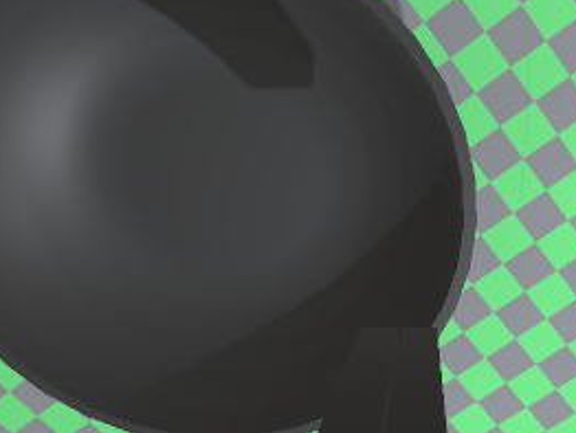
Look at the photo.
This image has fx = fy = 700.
The estimated depth of the bowl at (x=183, y=172) from the camera is 20 cm.
From the lens, point (x=242, y=286) is about 21 cm away.
The real-world distance between the bowl at (x=183, y=172) and point (x=135, y=62) is approximately 3 cm.
The depth at point (x=111, y=236) is 21 cm.
